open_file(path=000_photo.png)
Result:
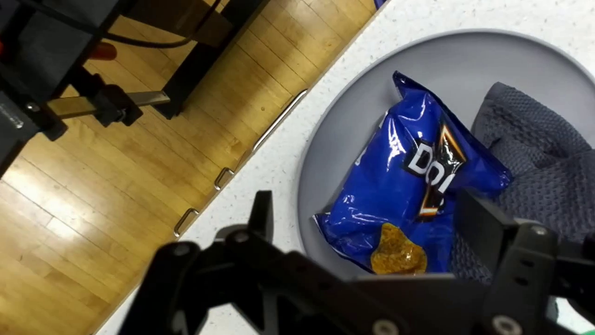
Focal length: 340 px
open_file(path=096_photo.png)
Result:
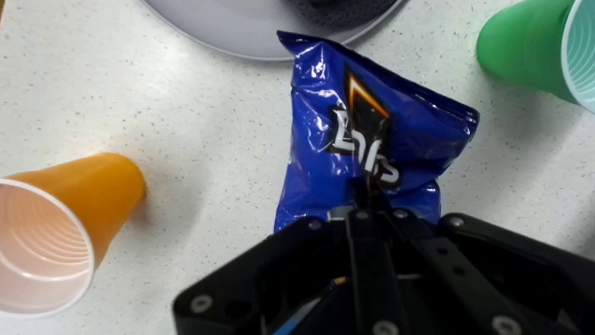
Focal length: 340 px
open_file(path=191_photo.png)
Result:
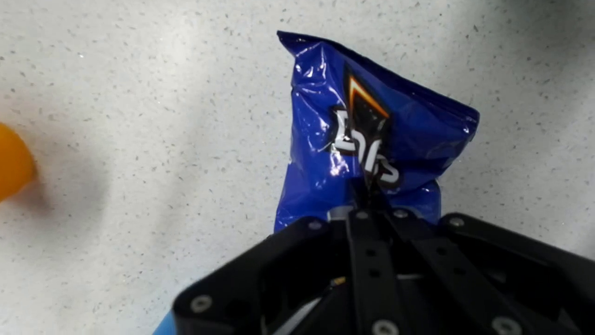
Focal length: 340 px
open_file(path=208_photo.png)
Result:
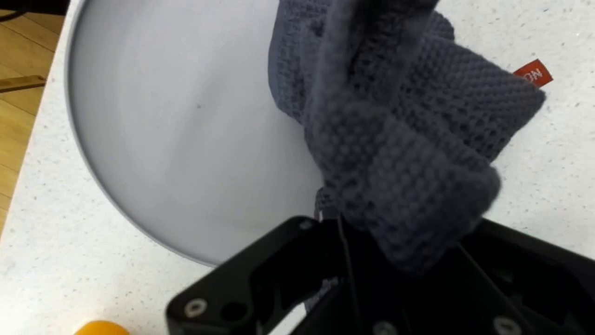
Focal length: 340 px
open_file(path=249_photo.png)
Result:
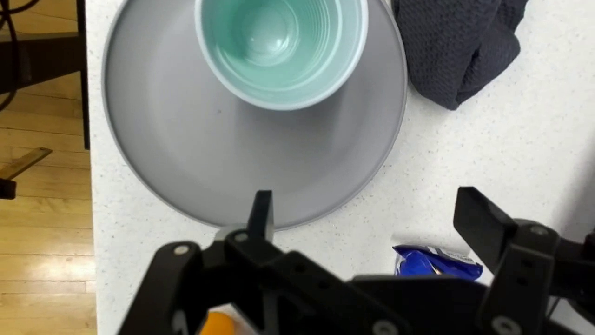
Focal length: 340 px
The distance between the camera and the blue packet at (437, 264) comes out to 38 cm.
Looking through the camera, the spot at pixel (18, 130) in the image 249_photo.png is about 106 cm away.
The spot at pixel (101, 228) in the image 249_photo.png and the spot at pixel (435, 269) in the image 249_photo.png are 35 cm apart.
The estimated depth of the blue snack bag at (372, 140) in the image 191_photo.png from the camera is 15 cm.
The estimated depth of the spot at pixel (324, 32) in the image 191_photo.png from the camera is 21 cm.
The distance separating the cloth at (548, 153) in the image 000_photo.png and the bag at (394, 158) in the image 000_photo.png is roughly 12 cm.
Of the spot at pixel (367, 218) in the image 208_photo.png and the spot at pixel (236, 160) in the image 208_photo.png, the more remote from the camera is the spot at pixel (236, 160) in the image 208_photo.png.
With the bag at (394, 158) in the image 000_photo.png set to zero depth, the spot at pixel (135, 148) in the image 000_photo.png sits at 91 cm.
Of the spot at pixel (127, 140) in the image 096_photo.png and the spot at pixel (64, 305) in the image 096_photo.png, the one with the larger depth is the spot at pixel (127, 140) in the image 096_photo.png.
